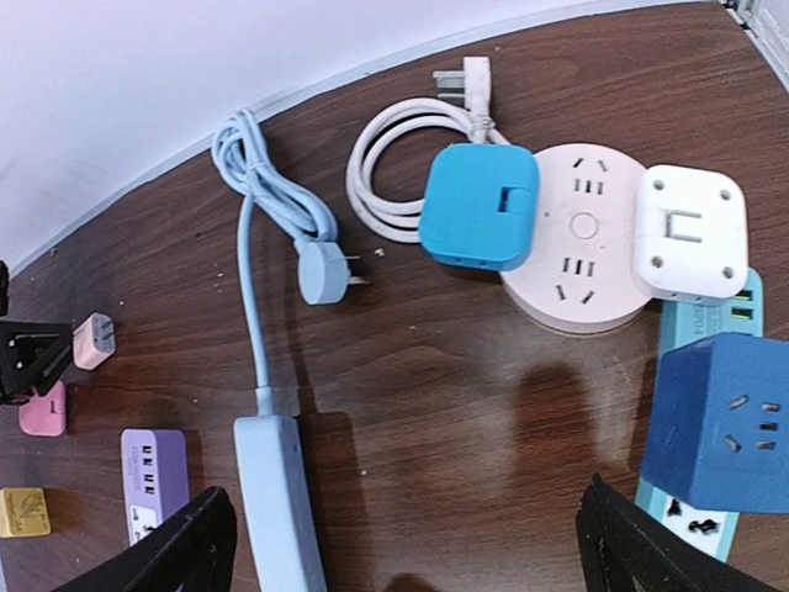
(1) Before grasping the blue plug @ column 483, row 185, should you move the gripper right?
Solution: Yes.
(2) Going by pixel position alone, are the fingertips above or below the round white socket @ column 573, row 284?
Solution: Below.
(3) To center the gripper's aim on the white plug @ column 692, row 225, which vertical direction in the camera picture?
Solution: Up.
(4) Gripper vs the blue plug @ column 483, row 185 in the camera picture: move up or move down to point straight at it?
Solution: Up.
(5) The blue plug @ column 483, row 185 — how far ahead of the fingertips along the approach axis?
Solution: 14.5 cm.
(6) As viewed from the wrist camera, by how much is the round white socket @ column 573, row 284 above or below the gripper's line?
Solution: 1.5 cm up.
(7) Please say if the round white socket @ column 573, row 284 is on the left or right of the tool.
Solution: Right.
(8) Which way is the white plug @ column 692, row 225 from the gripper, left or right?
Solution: Right.
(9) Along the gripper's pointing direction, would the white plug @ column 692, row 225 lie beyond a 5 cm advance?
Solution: Yes.
